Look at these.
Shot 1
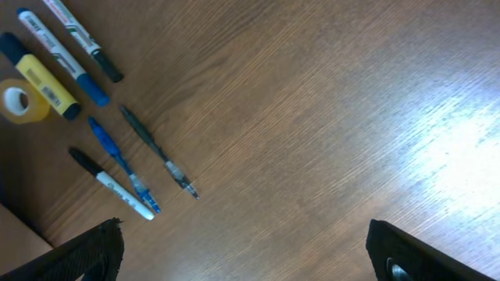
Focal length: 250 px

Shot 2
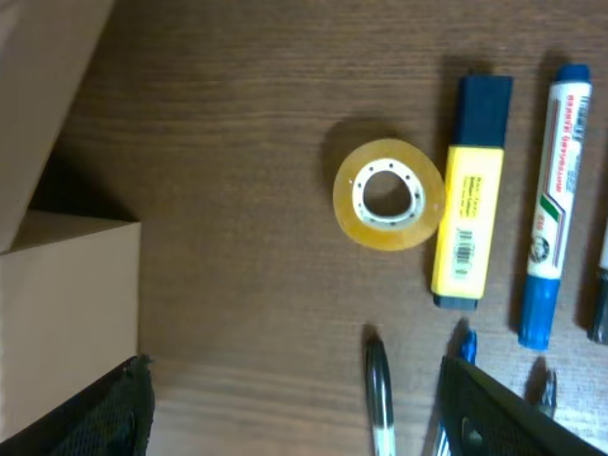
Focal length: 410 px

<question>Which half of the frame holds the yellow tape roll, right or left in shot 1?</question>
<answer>left</answer>
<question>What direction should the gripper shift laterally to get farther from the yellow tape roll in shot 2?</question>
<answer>left</answer>
